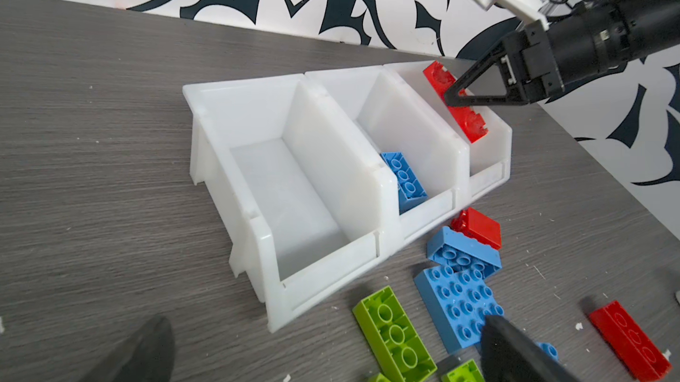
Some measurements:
Operator: Turned a quarter turn clockwise, would the studded blue lego at [458, 298] sit above the red block at [638, 353] in the picture?
A) no
B) yes
Robot: B
Operator: Sliding the red block at [638, 353] straight sideways out of the frame, which way is the longer trip, left or right?
A) left
B) right
Robot: A
